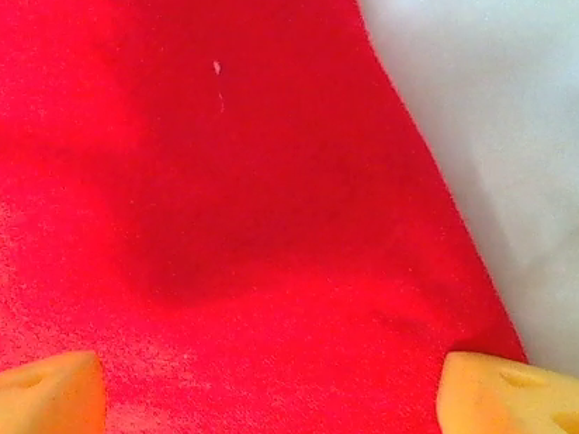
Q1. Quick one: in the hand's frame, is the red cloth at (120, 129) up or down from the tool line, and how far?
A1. up 3.3 centimeters

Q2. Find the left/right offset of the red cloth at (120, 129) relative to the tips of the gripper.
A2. left 3.0 centimeters

